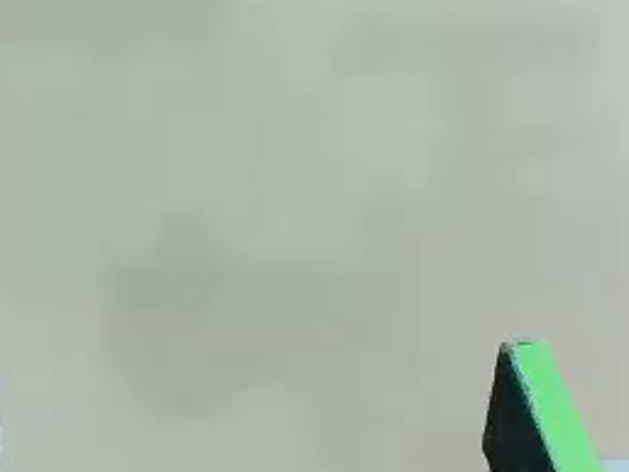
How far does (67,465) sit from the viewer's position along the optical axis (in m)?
0.249

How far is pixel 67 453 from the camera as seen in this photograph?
24.9 centimetres

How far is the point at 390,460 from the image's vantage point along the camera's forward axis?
0.906 ft

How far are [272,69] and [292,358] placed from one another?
0.088 meters

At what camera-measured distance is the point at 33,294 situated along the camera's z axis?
9.69 inches

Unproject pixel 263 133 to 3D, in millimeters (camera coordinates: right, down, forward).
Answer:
(-15, -31, 266)

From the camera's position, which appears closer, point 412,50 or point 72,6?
point 72,6

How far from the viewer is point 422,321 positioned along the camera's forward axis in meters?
0.279

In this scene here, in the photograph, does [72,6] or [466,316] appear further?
[466,316]

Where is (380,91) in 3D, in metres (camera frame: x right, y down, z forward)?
(0.021, -0.045, 0.276)

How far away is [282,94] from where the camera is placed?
26.8 cm

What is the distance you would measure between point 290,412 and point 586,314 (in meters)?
0.108

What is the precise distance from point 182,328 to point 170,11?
9.5 cm

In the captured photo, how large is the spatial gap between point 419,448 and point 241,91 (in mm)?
126

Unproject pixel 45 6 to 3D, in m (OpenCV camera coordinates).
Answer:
(-0.079, -0.068, 0.247)

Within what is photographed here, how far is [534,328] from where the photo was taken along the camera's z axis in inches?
11.46

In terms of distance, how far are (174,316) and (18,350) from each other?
0.047m

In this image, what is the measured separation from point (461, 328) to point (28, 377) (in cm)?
13.5

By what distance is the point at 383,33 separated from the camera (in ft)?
0.908

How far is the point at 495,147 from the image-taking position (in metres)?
0.288
